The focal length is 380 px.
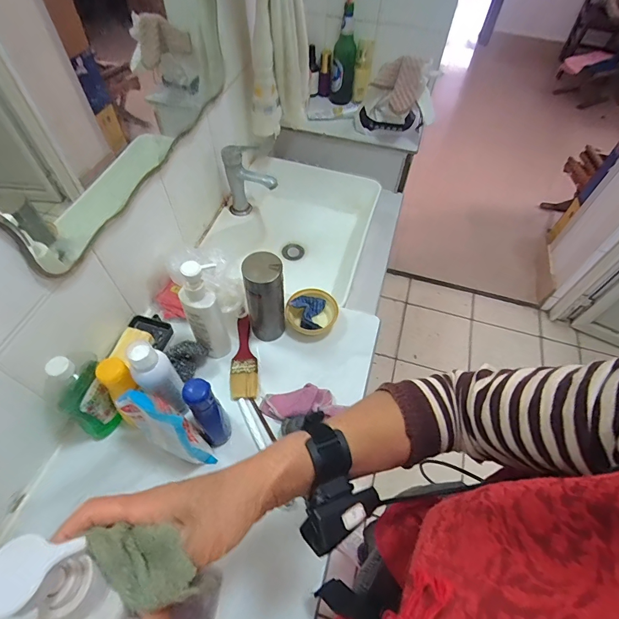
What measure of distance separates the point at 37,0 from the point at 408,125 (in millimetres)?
1694

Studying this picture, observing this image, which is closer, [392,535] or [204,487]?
[204,487]

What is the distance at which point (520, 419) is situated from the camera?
0.293m

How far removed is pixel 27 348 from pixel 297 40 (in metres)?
0.818

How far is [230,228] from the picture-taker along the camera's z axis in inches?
37.50

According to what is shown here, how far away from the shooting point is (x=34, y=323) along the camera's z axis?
1.651 ft

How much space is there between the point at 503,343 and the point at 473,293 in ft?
0.923

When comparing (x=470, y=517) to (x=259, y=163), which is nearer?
(x=470, y=517)

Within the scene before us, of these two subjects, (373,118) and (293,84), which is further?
(373,118)

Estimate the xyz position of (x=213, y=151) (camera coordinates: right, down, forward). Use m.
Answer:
(-0.221, -0.366, 0.868)

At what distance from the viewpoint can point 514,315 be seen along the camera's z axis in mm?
1820

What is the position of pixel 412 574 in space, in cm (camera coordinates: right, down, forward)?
(7.7, 19.8, 28.0)

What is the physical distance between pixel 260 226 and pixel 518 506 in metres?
0.882

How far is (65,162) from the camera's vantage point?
197.1 centimetres

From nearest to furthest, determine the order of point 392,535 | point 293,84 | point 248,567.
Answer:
point 392,535 → point 248,567 → point 293,84

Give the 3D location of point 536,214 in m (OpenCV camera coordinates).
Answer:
(1.383, -0.578, 2.286)

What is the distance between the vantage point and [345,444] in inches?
12.85

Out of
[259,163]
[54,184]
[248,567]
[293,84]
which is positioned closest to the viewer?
[248,567]

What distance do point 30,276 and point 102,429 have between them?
268 millimetres

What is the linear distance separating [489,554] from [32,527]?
2.073 ft

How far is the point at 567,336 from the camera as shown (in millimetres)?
1755

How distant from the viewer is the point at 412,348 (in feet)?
5.554

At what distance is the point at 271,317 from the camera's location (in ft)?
2.223
